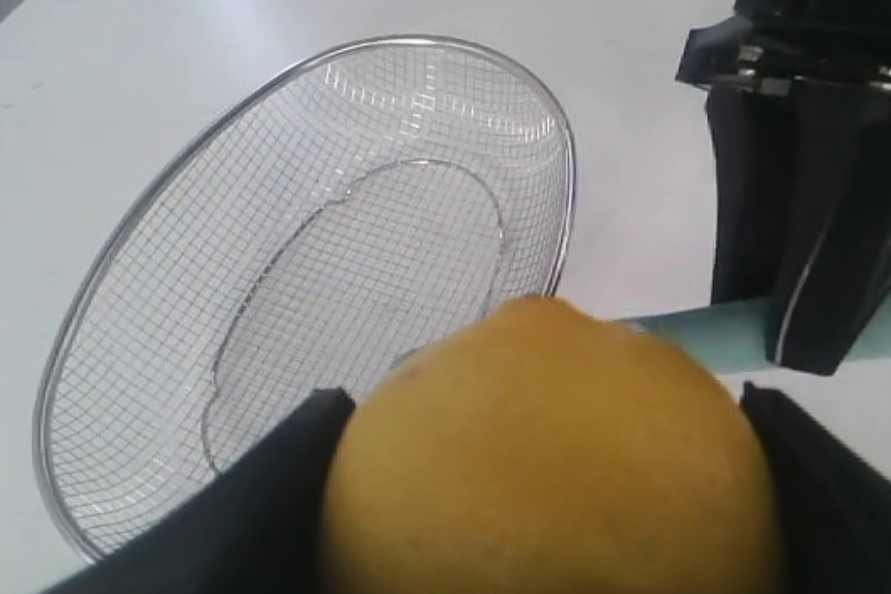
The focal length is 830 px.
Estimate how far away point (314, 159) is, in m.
0.48
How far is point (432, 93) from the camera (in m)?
0.47
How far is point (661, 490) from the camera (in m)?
0.08
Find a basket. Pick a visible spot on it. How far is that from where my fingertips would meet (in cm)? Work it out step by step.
Where the fingertips would meet: at (549, 447), depth: about 12.0 cm
Basket: at (103, 315), depth: about 39.7 cm
Ahead = object depth - fingertip depth = 39.7 - 12.0 = 27.7 cm
Right of the fingertips: about -20.8 cm
Down from the fingertips: about 1.0 cm
Straight-line distance = sqrt(ahead^2 + right^2 + down^2) = sqrt(27.7^2 + (-20.8)^2 + 1.0^2) = 34.7 cm
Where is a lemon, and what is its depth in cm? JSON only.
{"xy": [548, 493], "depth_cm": 8.2}
